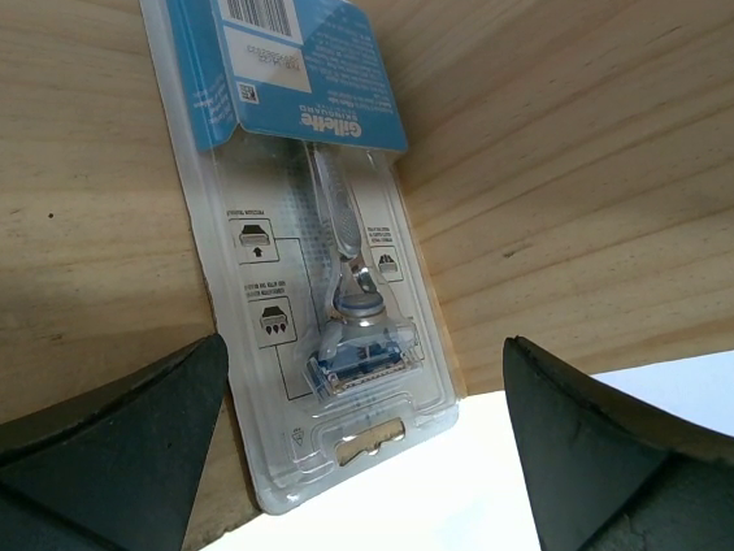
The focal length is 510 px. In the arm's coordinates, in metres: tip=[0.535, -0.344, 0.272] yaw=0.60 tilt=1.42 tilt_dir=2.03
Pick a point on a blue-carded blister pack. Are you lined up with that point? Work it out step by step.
Blue-carded blister pack: pixel (287, 133)
Spot straight below the gripper: (297, 370)
Offset right in the image ≈ -0.027 m
Offset up in the image ≈ 0.073 m
Image right, in the arm's axes = (cos(yaw), sin(yaw)) = (cos(0.60), sin(0.60)) = (0.825, 0.565)
Image up, in the arm's axes = (-sin(yaw), cos(yaw)) = (-0.565, 0.825)
Move = offset right × image right + offset up × image up = -0.027 × (0.825, 0.565) + 0.073 × (-0.565, 0.825) = (-0.064, 0.045) m
New position = tip + move = (0.535, -0.344) + (-0.064, 0.045) = (0.471, -0.299) m
Length of the move = √((-0.064)² + 0.045²) = 0.078 m
Lined up (within 0.02 m)? 0.078 ≥ 0.02, so no
